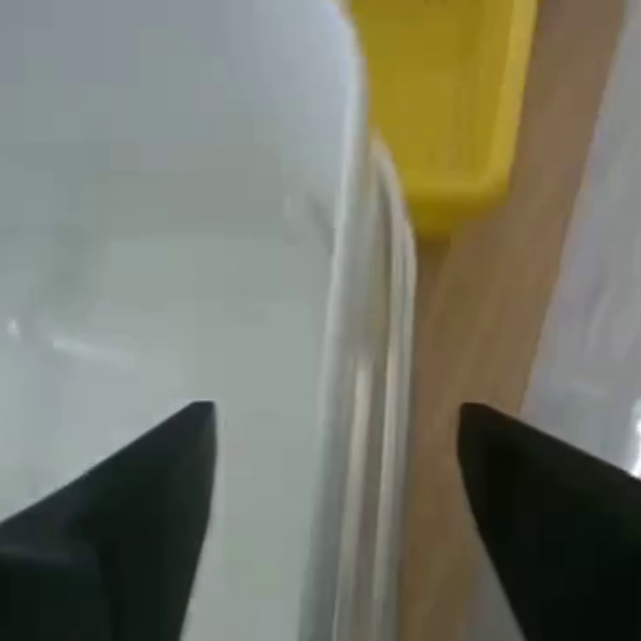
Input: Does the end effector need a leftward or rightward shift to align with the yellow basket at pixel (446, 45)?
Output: The answer is right.
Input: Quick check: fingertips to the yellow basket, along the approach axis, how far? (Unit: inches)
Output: 6.0 inches from the fingertips.
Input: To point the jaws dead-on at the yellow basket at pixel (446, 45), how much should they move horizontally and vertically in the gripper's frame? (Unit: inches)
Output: Go 2.0 inches to the right and 3.2 inches up.
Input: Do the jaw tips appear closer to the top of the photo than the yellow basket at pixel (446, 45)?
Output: No.
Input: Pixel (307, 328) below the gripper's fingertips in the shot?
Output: No.
